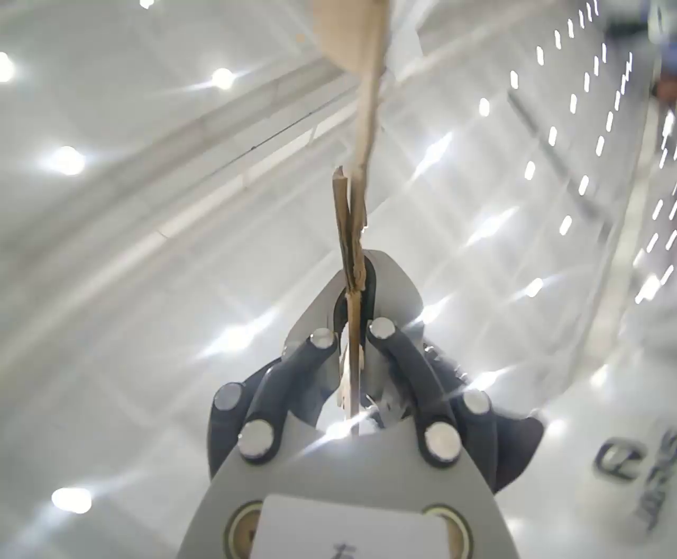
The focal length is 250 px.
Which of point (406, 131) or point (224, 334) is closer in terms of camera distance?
point (224, 334)

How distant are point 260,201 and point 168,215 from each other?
1.219 m

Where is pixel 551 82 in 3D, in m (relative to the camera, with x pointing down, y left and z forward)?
(-3.841, -4.145, 4.954)

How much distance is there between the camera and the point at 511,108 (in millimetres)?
4706

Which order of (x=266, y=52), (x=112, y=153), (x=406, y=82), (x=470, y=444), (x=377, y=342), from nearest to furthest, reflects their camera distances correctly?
(x=470, y=444) < (x=377, y=342) < (x=112, y=153) < (x=266, y=52) < (x=406, y=82)

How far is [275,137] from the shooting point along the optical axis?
147.14 inches

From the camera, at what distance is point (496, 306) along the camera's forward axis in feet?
13.957

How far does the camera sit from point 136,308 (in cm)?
303.4

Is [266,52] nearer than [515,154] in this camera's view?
Yes

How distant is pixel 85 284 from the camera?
2763mm

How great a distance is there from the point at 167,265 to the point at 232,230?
3.108 feet

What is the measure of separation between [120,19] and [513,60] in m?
6.591

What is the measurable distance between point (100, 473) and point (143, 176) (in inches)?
147.99

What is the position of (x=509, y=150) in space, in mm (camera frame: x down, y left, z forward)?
(-2187, -2935, 4600)

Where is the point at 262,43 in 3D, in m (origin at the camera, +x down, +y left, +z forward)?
(-3.363, 1.281, 3.561)

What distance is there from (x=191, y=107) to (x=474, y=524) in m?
4.445

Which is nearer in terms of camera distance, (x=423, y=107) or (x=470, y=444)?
(x=470, y=444)

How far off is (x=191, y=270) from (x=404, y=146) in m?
3.760

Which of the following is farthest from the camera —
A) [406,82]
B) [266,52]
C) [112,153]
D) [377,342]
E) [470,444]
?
[406,82]

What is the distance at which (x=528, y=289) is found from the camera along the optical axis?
173.81 inches

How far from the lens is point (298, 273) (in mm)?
3764

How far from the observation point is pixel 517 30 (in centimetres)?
488.1

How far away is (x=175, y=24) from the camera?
3072 millimetres
